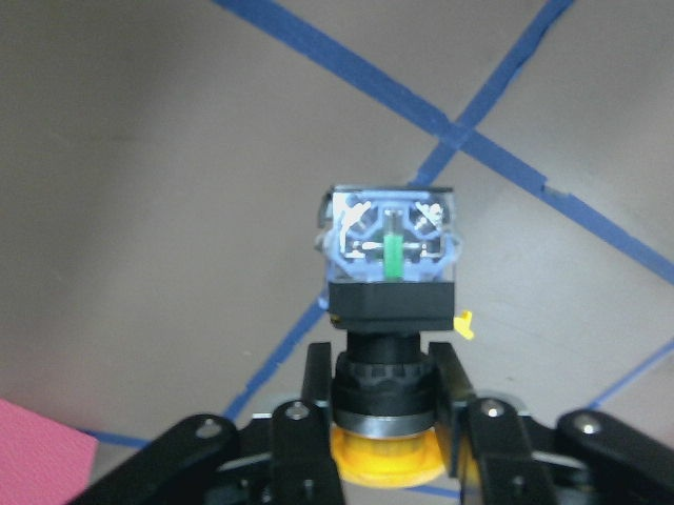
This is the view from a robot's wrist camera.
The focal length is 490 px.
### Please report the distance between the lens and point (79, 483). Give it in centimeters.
Around 24.7 cm.

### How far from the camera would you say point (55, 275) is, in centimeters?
Looks like 19.9 cm.

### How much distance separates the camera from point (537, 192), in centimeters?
That's 21.9 cm.

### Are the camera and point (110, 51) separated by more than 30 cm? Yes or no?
No.

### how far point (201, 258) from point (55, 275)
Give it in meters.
roughly 0.058 m

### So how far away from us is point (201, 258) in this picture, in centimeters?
I'd estimate 20.6 cm.

